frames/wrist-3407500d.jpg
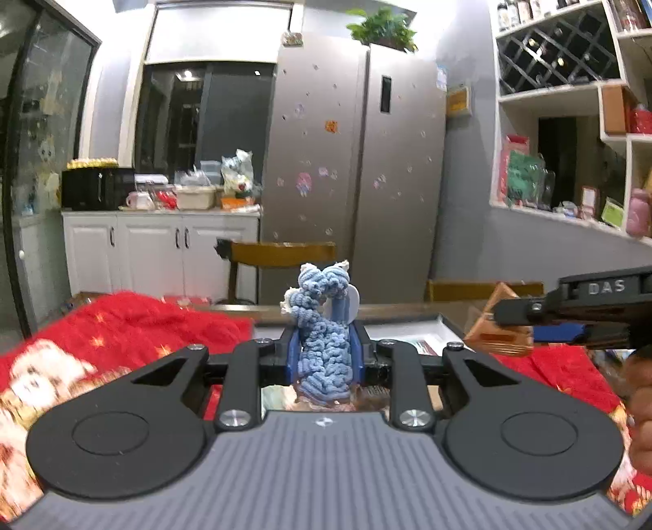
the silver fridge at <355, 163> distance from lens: 1.44 m
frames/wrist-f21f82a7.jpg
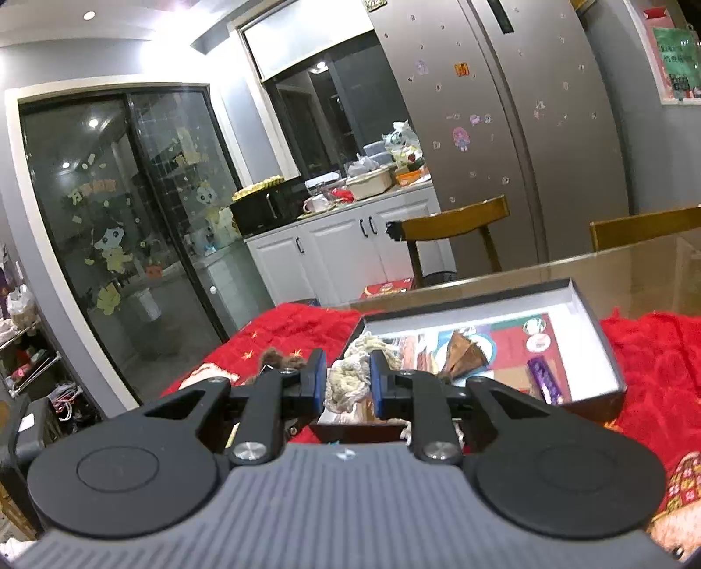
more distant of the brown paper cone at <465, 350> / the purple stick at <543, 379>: The brown paper cone
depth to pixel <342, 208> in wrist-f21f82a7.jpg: 1.91 m
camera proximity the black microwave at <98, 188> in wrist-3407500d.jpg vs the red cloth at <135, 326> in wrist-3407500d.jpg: The red cloth
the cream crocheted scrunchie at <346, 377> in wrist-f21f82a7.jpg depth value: 0.14 m
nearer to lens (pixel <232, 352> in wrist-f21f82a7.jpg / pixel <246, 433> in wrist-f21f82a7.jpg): Pixel <246, 433> in wrist-f21f82a7.jpg
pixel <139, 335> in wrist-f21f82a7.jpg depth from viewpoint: 1.53 m
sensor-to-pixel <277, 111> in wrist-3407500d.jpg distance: 1.29 m
